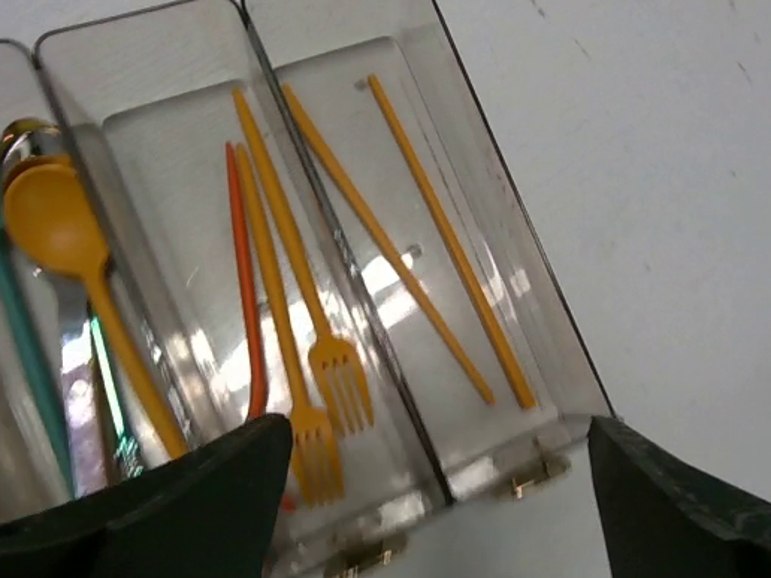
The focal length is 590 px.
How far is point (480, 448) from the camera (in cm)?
29.7
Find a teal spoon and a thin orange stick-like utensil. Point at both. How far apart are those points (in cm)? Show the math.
Teal spoon: pixel (32, 357), depth ≈ 25.3 cm
Thin orange stick-like utensil: pixel (496, 336), depth ≈ 29.8 cm
Gap across the image ≈ 20.6 cm
Depth gap = 29.8 − 25.3 = 4.5 cm
Straight-line distance = √(gap across the image² + depth gap²) = √(20.6² + 4.5²) = 21.1 cm
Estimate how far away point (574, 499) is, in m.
0.30
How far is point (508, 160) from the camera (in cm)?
31.3
